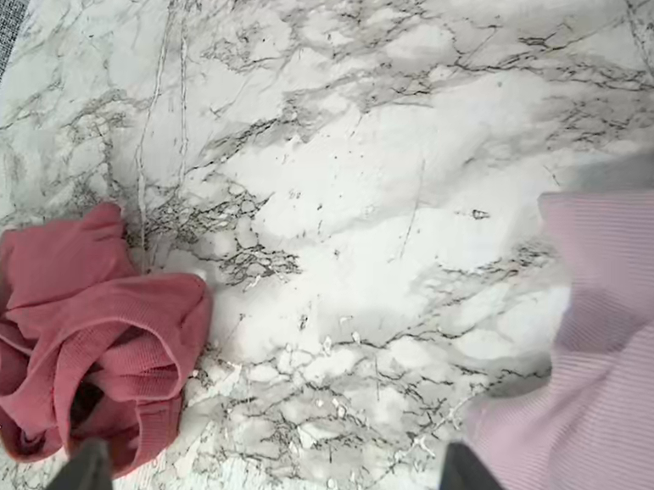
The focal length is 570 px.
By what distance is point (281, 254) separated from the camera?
364mm

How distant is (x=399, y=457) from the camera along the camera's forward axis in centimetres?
29.5

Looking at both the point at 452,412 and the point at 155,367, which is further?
the point at 155,367

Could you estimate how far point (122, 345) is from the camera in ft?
1.149

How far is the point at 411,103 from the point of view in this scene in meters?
0.334

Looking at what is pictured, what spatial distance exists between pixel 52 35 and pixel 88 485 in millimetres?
680

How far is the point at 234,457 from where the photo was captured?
34.9 cm

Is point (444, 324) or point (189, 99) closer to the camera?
point (444, 324)

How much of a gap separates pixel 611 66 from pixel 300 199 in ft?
0.605

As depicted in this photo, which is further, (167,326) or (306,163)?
(306,163)

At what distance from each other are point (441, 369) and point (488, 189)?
0.284 ft

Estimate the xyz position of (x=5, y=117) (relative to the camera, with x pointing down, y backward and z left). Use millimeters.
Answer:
(-146, -651, 394)

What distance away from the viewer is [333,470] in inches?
12.29

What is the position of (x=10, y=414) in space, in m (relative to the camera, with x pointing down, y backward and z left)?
(0.101, -0.373, 0.207)

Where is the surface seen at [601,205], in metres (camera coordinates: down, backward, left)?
(-0.016, -0.228, -0.104)

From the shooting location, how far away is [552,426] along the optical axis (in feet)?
0.723

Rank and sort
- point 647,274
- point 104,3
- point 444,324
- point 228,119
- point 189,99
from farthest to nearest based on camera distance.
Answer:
point 104,3 > point 189,99 > point 228,119 > point 444,324 > point 647,274

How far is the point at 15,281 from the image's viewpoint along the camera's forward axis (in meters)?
0.441

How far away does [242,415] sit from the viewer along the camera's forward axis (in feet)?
1.157

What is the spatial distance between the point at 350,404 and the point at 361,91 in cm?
17.4

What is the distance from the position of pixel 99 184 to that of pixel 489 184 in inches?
13.95

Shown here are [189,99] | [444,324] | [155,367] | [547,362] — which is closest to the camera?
[547,362]

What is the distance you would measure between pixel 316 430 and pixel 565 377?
15.1 cm
